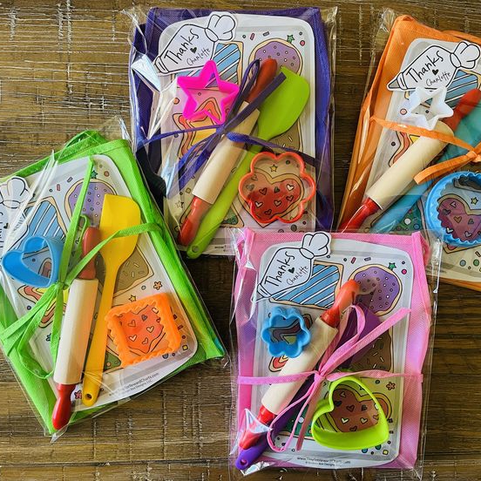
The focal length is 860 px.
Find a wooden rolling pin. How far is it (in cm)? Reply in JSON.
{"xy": [76, 332], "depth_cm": 81.0}
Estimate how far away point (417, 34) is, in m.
0.86
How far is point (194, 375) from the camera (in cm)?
85.9
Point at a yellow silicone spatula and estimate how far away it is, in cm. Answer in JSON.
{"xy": [112, 262], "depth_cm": 82.2}
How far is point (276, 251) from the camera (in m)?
0.83
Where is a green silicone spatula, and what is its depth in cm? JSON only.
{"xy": [267, 130], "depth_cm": 84.8}
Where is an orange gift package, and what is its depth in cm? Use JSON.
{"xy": [457, 146], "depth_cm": 84.6}
